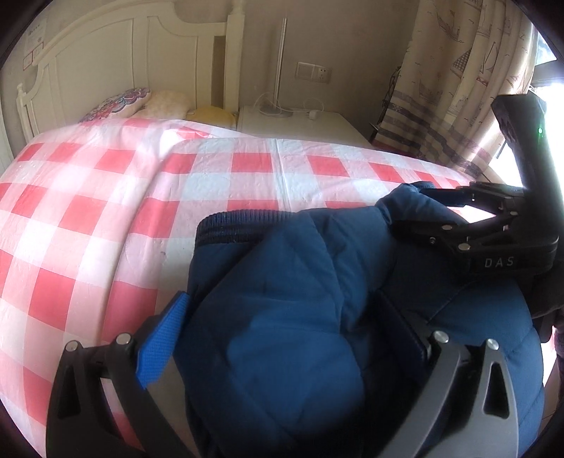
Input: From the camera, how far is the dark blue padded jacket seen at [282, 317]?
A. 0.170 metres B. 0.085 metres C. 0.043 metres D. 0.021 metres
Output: B
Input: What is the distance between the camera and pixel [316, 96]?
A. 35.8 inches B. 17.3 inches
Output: A
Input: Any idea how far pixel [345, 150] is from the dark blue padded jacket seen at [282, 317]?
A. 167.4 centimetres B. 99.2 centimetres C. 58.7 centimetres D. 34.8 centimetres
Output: D
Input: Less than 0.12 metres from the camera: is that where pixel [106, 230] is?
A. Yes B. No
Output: B
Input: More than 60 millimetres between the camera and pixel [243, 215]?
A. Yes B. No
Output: A
